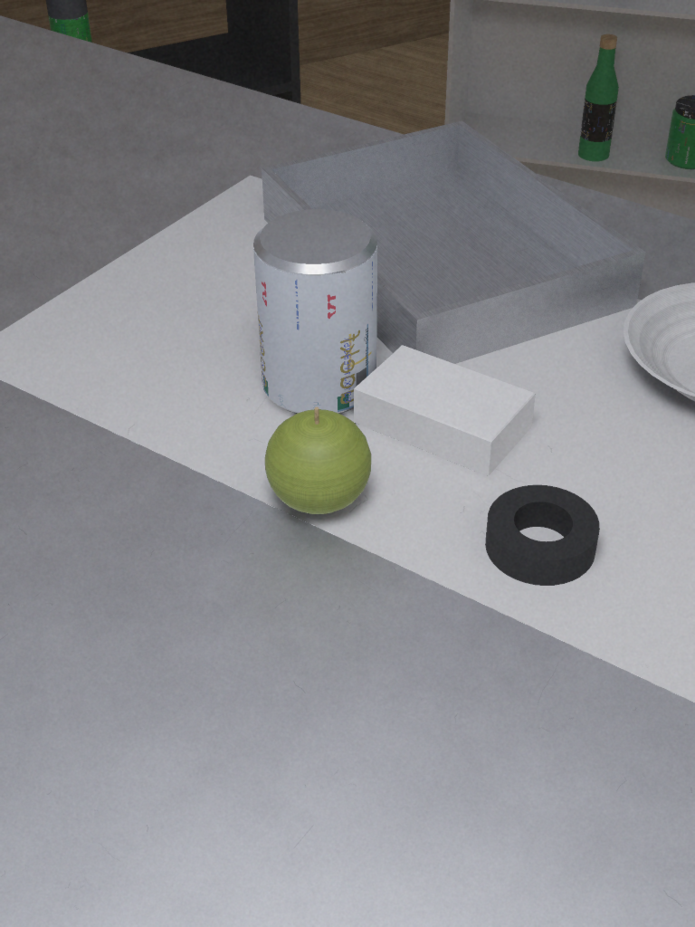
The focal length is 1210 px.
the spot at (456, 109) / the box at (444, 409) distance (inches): 71
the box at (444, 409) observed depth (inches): 28
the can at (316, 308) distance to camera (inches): 28
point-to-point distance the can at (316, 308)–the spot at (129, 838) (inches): 13
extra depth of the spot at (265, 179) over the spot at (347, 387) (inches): 7
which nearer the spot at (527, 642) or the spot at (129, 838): spot at (129, 838)
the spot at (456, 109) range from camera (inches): 95
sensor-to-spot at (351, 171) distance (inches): 38
